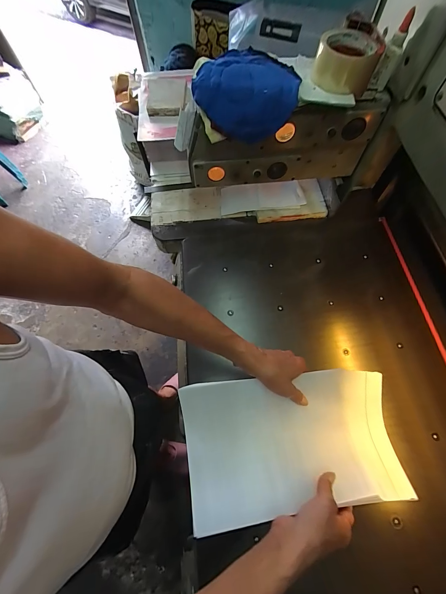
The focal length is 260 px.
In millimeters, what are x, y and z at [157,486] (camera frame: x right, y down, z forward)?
(-292, 845, 1159)

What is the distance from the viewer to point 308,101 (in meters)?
0.432

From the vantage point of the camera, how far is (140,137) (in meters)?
0.674

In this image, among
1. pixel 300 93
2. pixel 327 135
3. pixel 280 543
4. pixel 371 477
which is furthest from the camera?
pixel 327 135

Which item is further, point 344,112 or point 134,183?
point 134,183

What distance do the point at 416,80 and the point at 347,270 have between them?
1.183 ft

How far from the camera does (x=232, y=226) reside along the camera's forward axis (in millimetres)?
708

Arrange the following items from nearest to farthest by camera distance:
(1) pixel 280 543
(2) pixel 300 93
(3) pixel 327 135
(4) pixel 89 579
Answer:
(1) pixel 280 543, (2) pixel 300 93, (3) pixel 327 135, (4) pixel 89 579

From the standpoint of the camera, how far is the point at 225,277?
0.636m

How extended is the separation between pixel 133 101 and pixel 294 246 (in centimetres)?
137.9

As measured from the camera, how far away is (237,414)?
0.455 metres

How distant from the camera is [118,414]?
0.362m

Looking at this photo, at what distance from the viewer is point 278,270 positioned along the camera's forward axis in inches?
25.47

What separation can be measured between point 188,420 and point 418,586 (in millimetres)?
439

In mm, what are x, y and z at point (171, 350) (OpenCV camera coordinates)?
(-293, 306, 1473)

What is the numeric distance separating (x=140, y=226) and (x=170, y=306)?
1683 millimetres

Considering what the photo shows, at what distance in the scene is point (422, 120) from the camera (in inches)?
16.83

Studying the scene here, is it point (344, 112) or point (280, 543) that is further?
point (344, 112)

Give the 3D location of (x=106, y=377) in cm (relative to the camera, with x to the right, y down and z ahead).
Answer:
(-18.3, 12.6, 40.7)

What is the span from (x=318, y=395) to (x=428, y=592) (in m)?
0.326

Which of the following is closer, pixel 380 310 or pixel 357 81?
pixel 357 81

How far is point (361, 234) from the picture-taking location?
2.212 feet

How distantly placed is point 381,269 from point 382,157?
0.248 m
